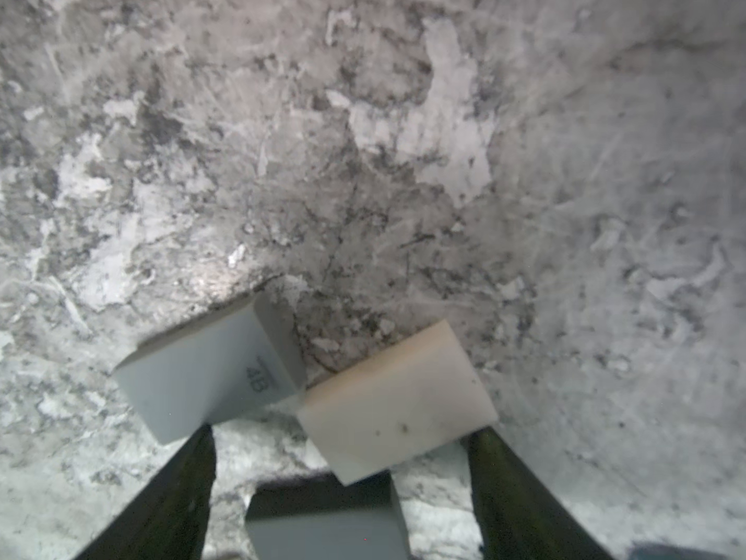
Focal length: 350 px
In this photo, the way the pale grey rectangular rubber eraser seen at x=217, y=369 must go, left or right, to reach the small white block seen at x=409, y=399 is right.
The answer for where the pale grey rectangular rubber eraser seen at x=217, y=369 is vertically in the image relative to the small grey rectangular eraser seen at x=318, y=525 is up.
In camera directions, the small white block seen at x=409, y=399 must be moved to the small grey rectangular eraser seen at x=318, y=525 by 2.3 centimetres to the left, 3.9 centimetres down and 1.4 centimetres forward.
